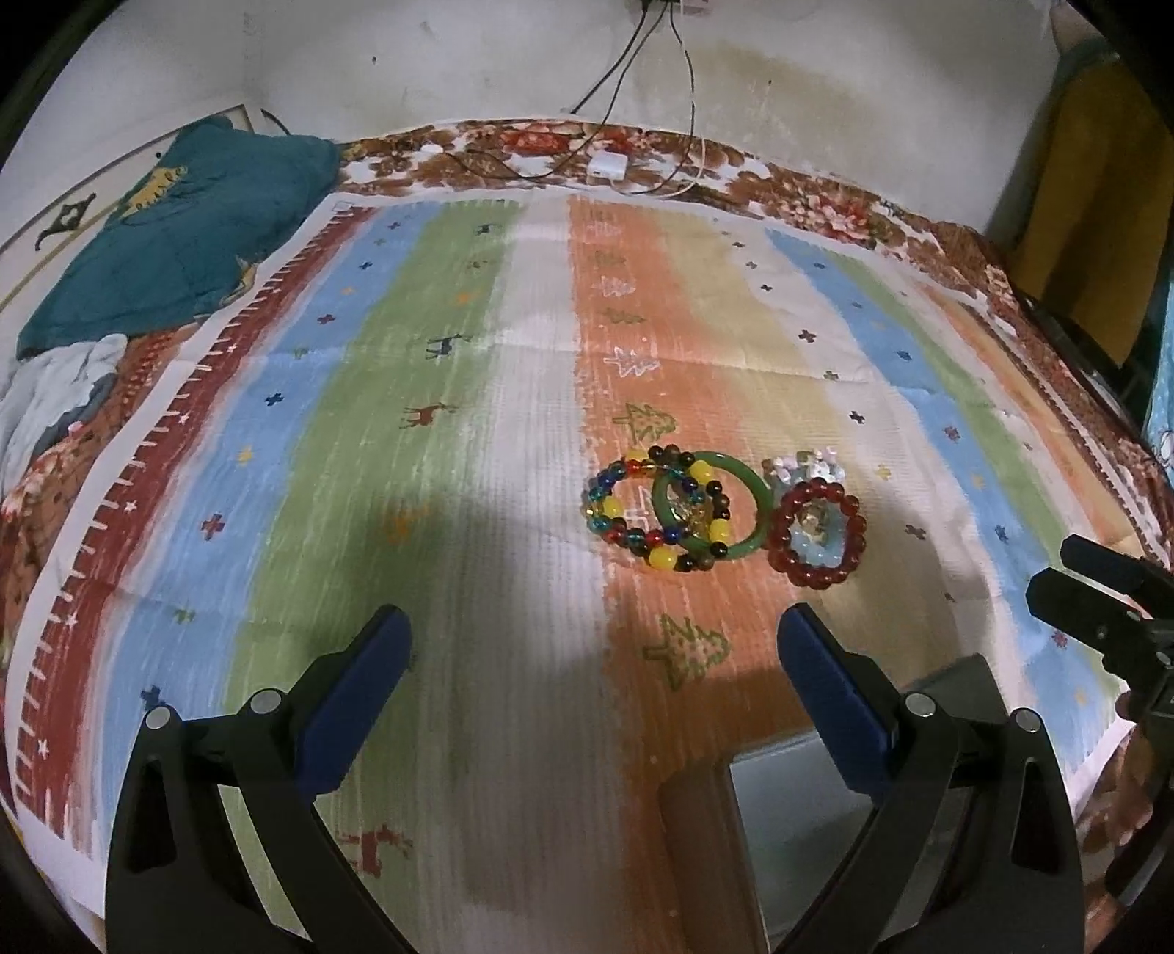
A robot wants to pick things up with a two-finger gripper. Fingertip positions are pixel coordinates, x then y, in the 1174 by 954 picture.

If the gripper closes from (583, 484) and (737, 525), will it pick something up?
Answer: Yes

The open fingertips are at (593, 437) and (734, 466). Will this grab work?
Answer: No

